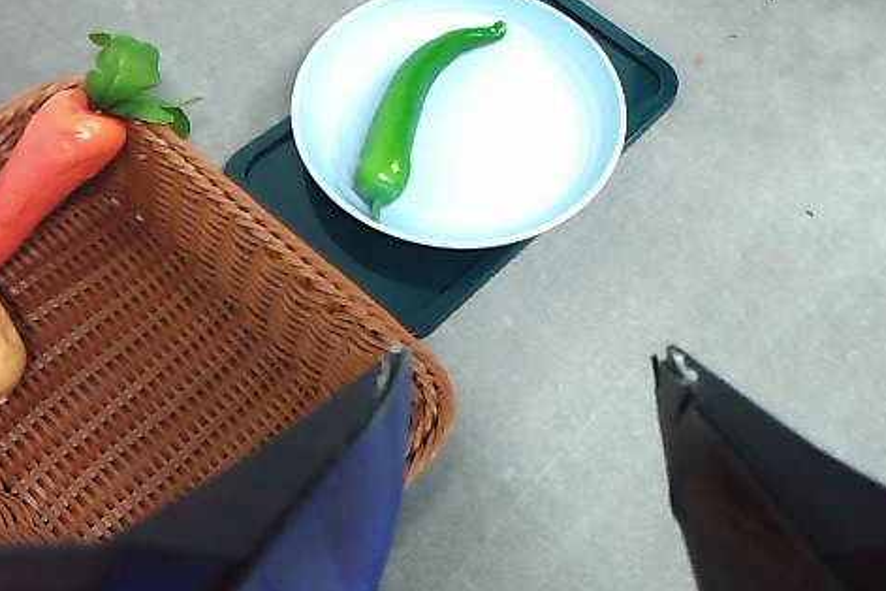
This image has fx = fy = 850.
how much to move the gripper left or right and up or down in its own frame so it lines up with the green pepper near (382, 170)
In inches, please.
3.4 inches to the left / 3.1 inches down
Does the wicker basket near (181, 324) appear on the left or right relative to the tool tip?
left
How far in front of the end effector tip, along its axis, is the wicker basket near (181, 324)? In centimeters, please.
27.6 centimeters
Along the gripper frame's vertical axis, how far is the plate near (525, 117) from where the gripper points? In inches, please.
2.6 inches down
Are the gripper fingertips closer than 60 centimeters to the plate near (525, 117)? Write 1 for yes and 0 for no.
1
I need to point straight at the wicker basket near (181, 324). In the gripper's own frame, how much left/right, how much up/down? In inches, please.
7.2 inches to the left / 5.5 inches down
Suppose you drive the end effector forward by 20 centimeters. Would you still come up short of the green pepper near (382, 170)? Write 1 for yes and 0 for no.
1
